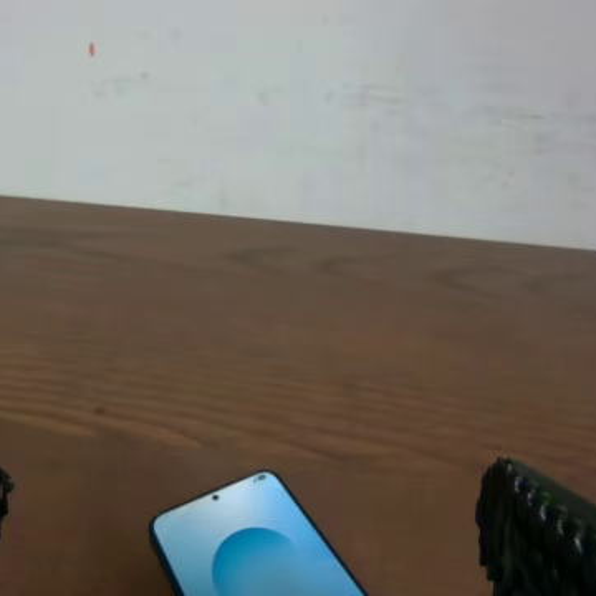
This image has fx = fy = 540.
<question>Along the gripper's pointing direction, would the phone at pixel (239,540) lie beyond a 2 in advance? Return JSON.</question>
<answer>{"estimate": true}</answer>
